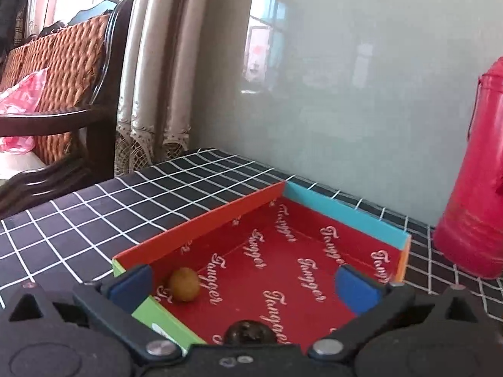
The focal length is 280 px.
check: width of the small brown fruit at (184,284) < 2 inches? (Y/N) Y
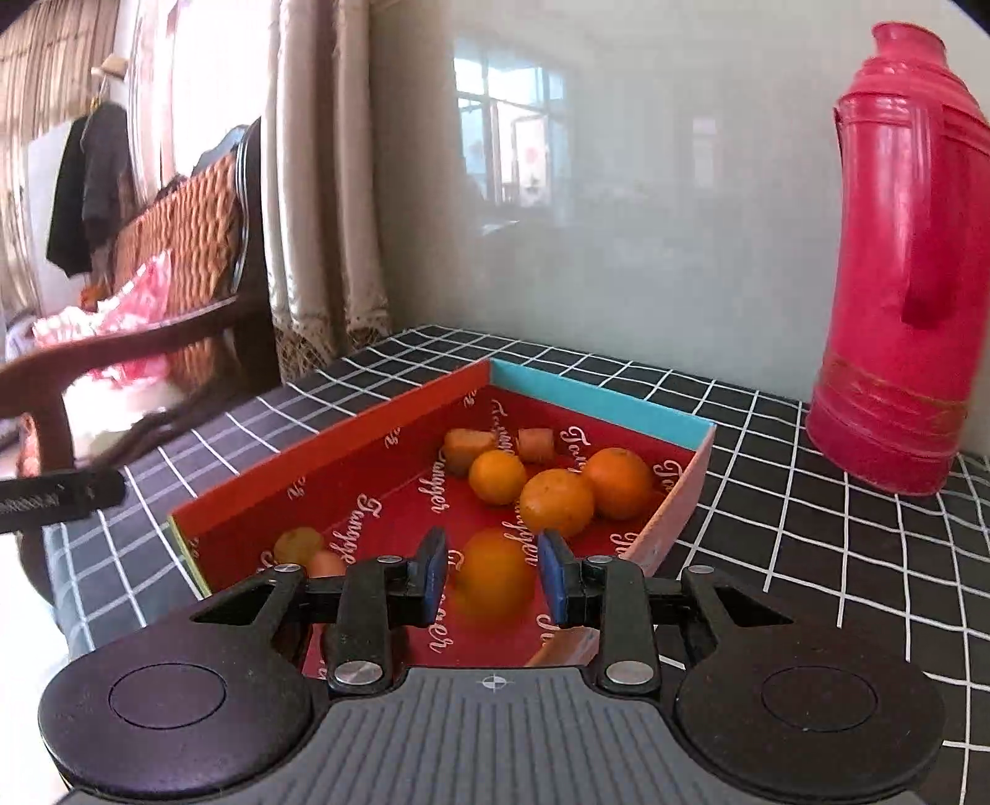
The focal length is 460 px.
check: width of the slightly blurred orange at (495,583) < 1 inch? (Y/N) N
